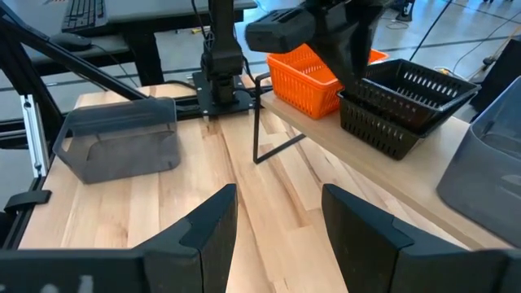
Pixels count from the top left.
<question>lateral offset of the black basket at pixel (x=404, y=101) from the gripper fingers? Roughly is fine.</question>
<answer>Roughly 0.14 metres right for the black basket at pixel (x=404, y=101).</answer>
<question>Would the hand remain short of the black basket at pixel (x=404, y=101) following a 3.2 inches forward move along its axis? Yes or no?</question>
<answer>yes</answer>
